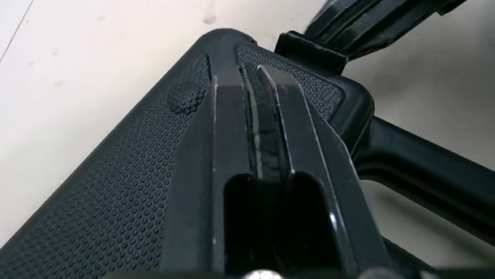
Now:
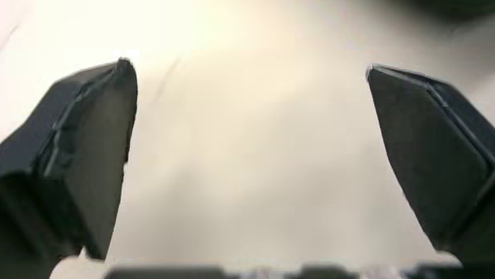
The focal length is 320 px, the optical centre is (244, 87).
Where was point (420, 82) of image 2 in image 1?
on the gripper
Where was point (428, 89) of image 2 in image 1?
on the gripper
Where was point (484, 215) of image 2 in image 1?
on the gripper
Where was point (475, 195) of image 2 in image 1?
on the gripper
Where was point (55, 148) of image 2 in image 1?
on the gripper
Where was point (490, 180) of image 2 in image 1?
on the gripper
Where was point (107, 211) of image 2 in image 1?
on the gripper
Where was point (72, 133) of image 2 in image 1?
on the gripper
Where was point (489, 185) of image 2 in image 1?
on the gripper
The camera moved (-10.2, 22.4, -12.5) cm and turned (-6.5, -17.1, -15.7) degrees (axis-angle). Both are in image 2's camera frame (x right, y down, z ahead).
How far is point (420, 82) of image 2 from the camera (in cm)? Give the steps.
Same point in image 1: it moves with the camera, so can't triangulate
Depth ~ 7.5 cm
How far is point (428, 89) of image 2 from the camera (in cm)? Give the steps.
Same point in image 1: it moves with the camera, so can't triangulate
Depth ~ 7.1 cm
